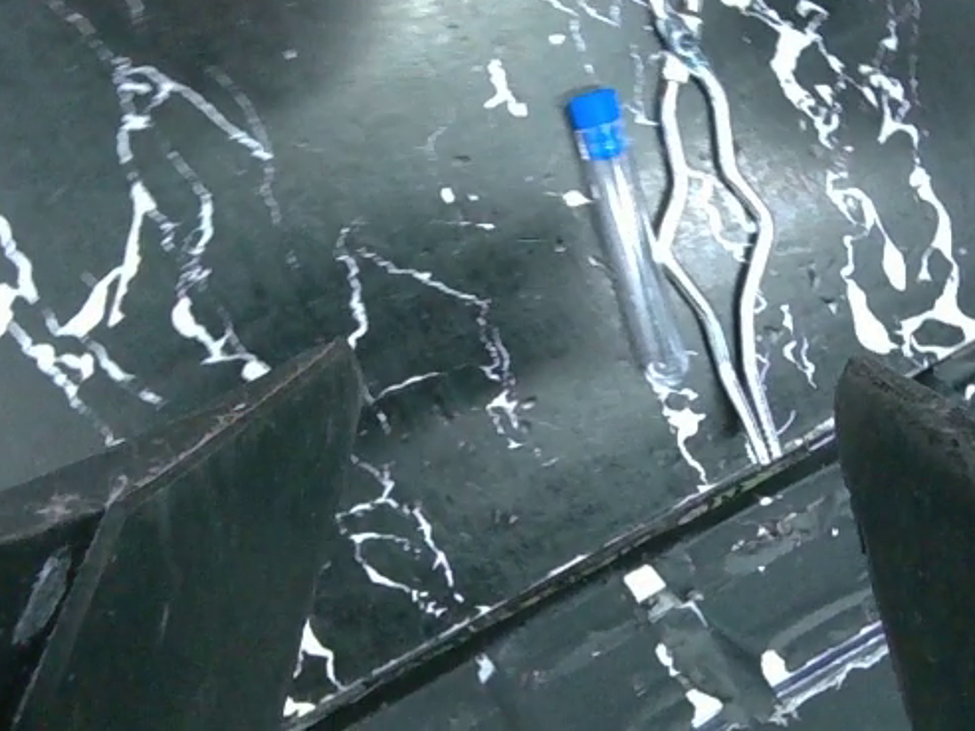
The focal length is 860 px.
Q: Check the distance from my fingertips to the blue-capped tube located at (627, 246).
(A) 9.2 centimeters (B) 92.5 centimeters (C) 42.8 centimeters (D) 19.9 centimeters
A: A
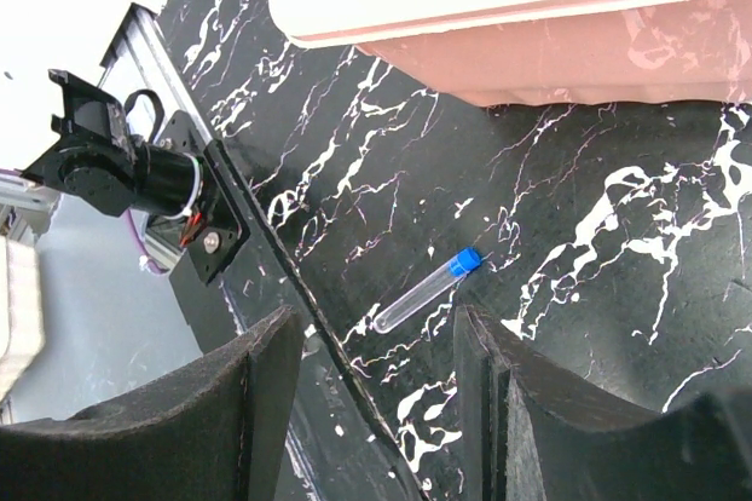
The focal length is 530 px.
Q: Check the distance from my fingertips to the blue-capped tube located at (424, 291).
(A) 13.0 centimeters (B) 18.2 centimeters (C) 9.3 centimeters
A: B
